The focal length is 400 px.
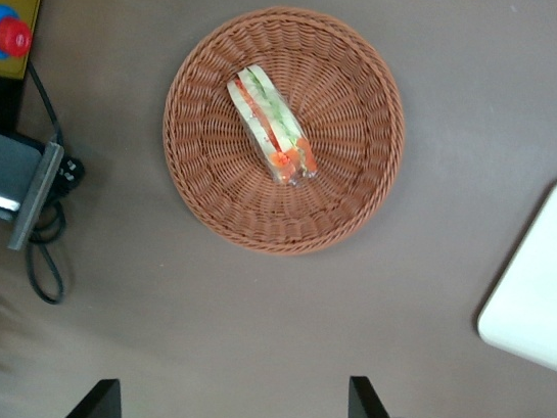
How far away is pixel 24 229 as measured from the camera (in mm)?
508

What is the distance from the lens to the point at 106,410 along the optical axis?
12.9 centimetres

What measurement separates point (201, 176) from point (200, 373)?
319 mm

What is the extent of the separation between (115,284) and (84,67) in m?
0.308

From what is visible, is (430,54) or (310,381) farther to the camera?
(310,381)

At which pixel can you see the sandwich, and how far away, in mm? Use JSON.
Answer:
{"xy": [271, 127], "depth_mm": 425}

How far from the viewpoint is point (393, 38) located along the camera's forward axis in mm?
506

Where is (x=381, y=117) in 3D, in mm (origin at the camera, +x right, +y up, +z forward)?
(128, 113, 490)

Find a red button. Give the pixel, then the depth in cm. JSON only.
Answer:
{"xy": [1, 25], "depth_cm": 45.5}

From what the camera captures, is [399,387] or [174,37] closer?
[174,37]

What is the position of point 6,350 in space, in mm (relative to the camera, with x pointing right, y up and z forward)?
(-436, -227, 637)

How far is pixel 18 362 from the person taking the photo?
0.641 meters

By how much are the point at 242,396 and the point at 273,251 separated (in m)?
0.271

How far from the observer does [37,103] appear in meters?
0.553

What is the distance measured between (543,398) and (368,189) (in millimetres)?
446

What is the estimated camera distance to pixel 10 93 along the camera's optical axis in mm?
526

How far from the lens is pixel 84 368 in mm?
635

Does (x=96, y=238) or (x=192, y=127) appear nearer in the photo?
(x=192, y=127)

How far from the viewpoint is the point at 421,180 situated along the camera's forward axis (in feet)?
1.766

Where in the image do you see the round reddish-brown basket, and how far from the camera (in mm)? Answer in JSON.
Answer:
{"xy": [206, 199], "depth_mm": 527}
